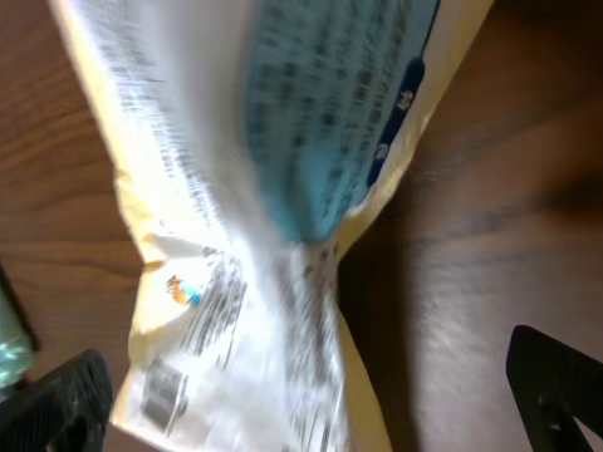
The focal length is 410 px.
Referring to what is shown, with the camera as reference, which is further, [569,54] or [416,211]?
[416,211]

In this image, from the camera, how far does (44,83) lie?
18.9 centimetres

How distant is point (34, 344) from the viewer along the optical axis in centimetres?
28.6

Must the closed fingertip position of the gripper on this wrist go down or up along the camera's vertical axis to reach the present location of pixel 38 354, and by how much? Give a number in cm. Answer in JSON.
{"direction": "down", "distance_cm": 5.8}

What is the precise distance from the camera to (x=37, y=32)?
7.06 inches

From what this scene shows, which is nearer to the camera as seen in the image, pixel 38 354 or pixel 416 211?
pixel 416 211

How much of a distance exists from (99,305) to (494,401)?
0.671 feet

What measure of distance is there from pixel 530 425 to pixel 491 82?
85mm

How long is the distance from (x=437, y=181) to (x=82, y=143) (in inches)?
6.37

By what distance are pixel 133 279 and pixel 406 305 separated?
139 mm

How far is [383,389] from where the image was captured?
0.533 ft

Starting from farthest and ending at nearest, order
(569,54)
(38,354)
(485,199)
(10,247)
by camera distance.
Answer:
(38,354)
(10,247)
(485,199)
(569,54)

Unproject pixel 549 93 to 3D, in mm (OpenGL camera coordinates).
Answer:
(64, 34, -105)

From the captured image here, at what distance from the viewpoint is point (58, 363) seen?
0.280 m

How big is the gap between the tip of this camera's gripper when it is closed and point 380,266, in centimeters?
6.1

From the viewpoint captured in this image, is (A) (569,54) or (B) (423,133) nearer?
(A) (569,54)

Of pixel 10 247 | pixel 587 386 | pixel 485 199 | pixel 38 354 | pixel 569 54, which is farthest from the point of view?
pixel 38 354

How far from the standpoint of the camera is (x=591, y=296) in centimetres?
11.7

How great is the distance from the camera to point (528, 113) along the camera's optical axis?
4.29 inches

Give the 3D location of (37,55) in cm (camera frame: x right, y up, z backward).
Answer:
(-12.2, 7.9, -18.5)

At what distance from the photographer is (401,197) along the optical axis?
132 millimetres

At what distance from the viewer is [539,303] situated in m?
0.124

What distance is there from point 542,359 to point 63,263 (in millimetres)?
240

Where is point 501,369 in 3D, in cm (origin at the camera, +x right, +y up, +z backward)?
(6.7, -4.8, -13.7)

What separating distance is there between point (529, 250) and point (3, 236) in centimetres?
28.9

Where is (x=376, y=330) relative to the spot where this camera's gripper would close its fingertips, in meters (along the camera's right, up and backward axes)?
(0.030, -0.005, -0.060)

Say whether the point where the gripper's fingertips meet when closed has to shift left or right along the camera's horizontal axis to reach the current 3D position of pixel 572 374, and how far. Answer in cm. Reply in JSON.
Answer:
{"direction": "right", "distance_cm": 5.1}
